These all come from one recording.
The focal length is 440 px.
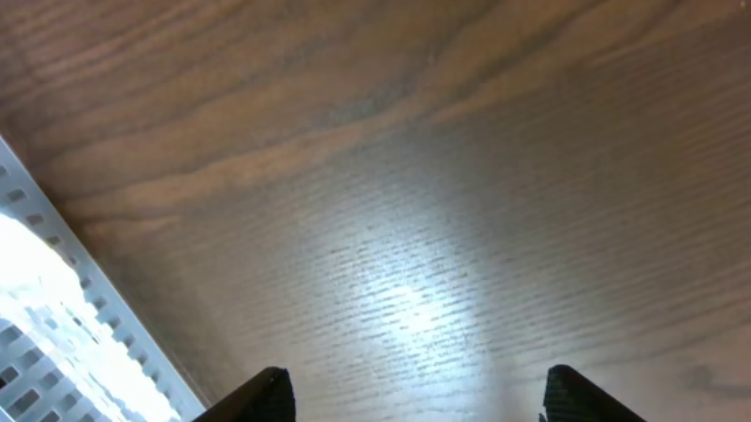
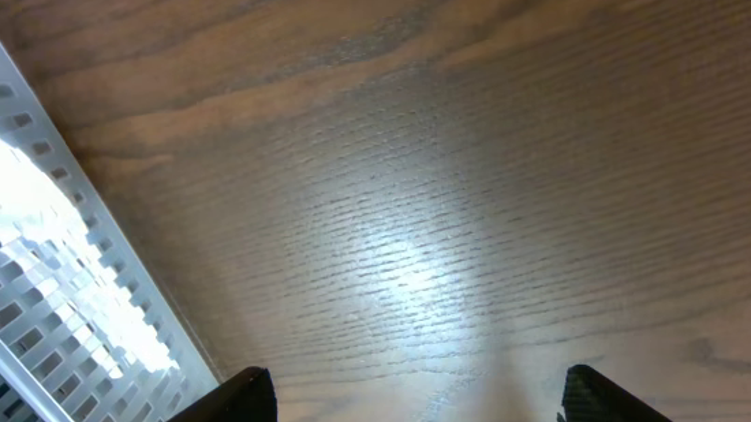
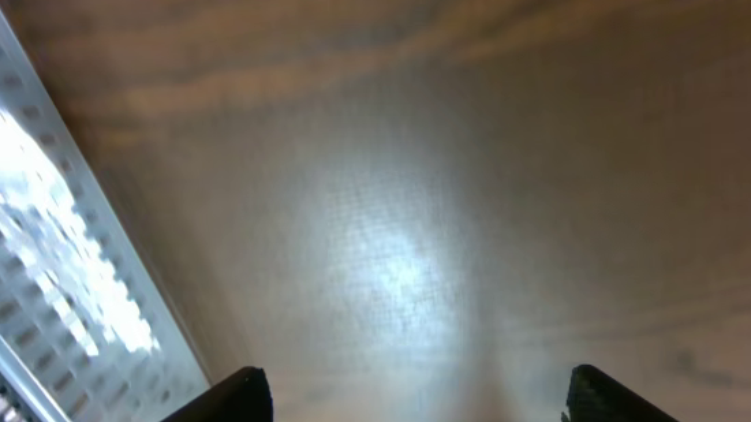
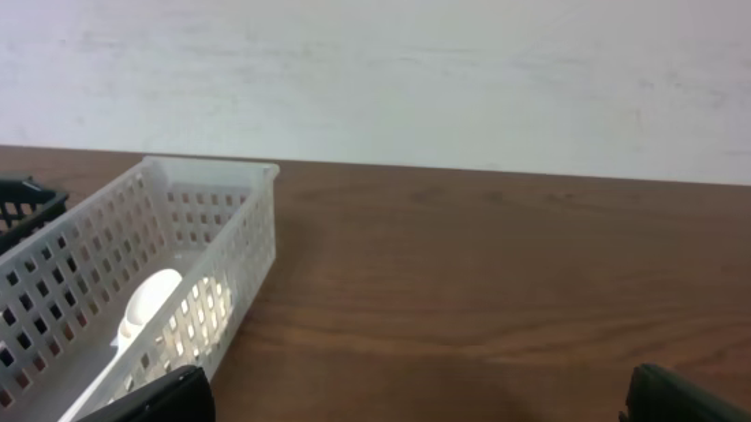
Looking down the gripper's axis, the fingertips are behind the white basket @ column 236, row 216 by 0.219 meters.
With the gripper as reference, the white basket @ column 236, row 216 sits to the left.
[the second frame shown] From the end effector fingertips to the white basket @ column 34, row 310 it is 0.204 meters.
